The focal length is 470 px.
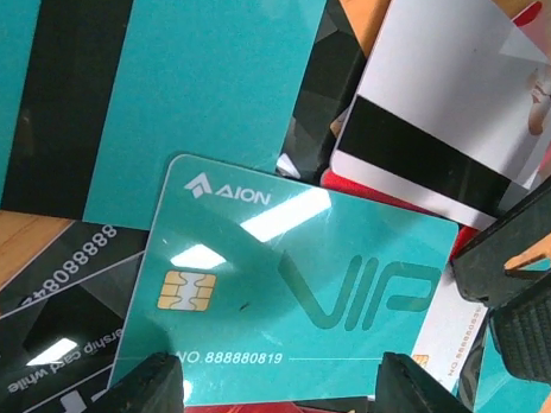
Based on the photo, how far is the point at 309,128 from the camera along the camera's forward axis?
98 mm

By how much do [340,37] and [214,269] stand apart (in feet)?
0.177

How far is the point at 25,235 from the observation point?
7.5cm

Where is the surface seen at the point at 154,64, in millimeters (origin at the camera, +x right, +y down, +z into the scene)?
(-20, -23, 77)

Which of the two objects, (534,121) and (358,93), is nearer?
(358,93)

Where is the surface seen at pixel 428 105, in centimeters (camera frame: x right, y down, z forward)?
(3.7, -2.5, 11.4)

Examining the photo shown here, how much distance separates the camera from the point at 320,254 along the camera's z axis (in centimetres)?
10.7

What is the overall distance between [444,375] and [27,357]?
135 mm

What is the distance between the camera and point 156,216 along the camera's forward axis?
84 millimetres

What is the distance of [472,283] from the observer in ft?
0.465

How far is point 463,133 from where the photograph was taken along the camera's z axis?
12.4 centimetres

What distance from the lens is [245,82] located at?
0.087 m

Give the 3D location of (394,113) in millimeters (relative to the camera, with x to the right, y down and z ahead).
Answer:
(28, -22, 109)

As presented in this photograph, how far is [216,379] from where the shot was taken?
4.00 inches

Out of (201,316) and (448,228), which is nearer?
(201,316)

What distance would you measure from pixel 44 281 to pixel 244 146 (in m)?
0.043

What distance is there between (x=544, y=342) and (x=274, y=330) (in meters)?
0.057

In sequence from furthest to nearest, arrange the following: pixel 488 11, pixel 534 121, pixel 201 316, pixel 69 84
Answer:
1. pixel 534 121
2. pixel 488 11
3. pixel 201 316
4. pixel 69 84

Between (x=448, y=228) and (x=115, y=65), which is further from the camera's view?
(x=448, y=228)

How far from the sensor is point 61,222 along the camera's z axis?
0.253ft

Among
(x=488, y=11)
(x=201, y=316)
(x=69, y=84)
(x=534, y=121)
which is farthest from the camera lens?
(x=534, y=121)

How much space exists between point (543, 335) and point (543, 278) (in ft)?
0.038
